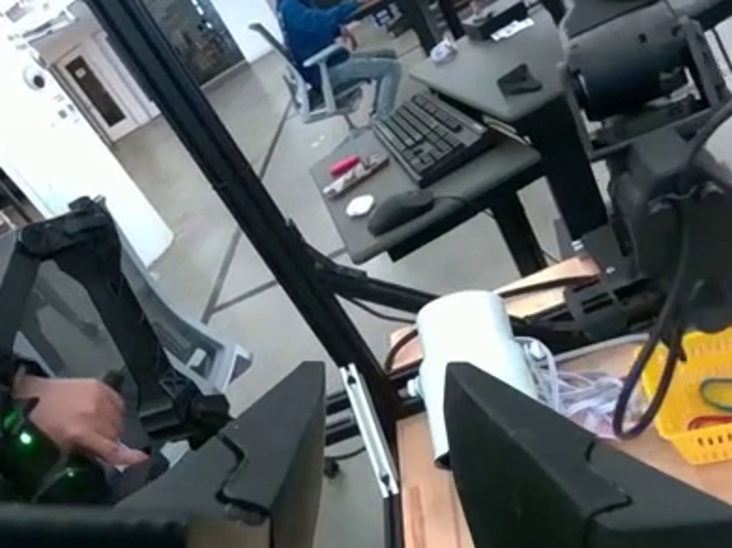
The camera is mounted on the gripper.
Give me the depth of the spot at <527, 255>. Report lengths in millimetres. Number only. 1665
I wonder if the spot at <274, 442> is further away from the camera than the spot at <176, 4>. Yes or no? No
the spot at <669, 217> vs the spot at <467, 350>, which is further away spot at <467, 350>
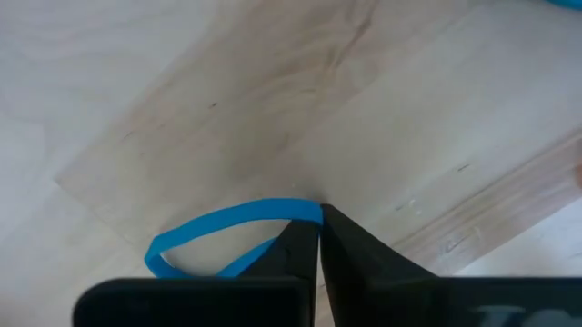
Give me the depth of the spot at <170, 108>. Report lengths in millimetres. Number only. 85
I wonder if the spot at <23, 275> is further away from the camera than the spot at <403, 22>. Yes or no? Yes
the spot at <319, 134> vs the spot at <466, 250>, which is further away spot at <466, 250>
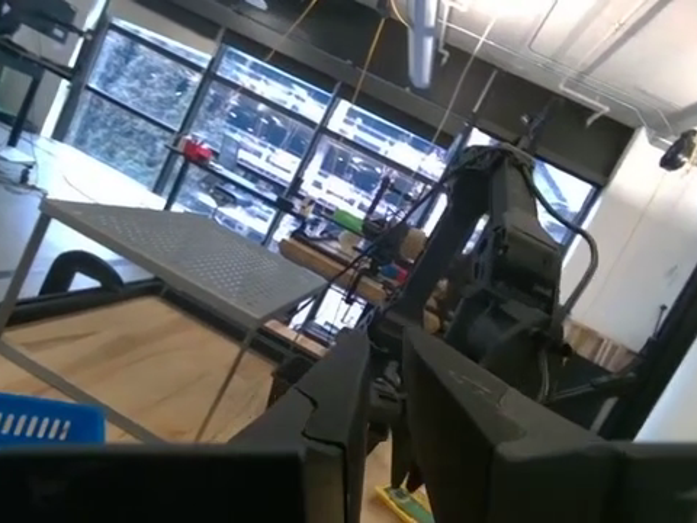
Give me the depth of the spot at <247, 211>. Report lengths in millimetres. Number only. 4356
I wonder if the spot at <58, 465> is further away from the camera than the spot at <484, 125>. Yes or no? No
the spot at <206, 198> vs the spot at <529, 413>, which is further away spot at <206, 198>
